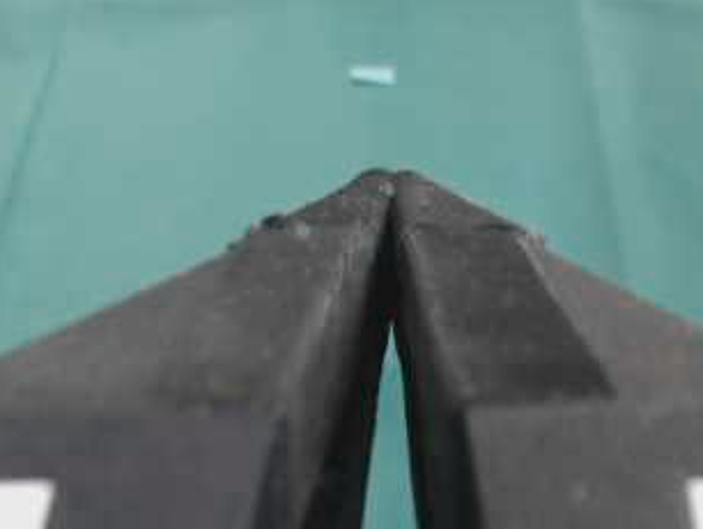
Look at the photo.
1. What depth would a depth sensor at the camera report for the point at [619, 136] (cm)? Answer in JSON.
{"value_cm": 60.3}
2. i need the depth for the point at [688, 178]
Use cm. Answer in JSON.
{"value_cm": 58.4}
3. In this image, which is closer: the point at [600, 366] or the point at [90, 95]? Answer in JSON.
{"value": "point at [600, 366]"}
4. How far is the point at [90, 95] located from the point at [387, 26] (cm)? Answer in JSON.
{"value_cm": 13.9}
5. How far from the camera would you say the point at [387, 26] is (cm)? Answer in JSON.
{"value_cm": 66.1}
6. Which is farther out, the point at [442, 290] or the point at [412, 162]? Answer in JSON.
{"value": "point at [412, 162]"}
